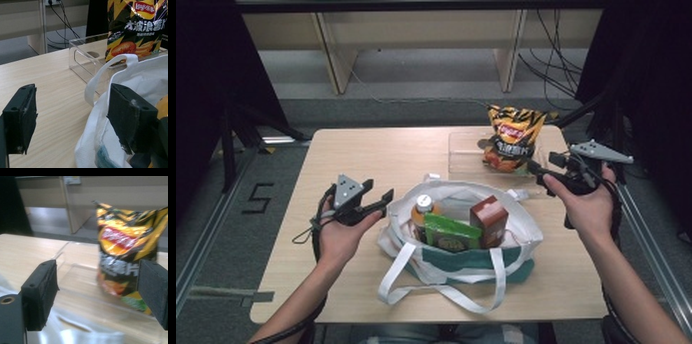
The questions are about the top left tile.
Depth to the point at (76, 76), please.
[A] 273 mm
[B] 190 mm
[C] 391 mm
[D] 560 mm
[C] 391 mm
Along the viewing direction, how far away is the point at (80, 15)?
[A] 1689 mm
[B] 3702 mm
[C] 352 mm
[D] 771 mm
[A] 1689 mm
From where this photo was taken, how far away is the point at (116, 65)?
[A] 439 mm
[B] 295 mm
[B] 295 mm
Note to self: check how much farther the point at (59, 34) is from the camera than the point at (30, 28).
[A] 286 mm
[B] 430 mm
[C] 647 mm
[C] 647 mm
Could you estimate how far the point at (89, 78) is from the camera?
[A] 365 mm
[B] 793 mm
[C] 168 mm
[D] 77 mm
[A] 365 mm
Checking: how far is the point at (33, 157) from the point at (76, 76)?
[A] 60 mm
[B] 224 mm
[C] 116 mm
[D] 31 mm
[B] 224 mm
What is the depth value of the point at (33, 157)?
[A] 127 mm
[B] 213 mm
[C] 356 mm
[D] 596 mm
[B] 213 mm
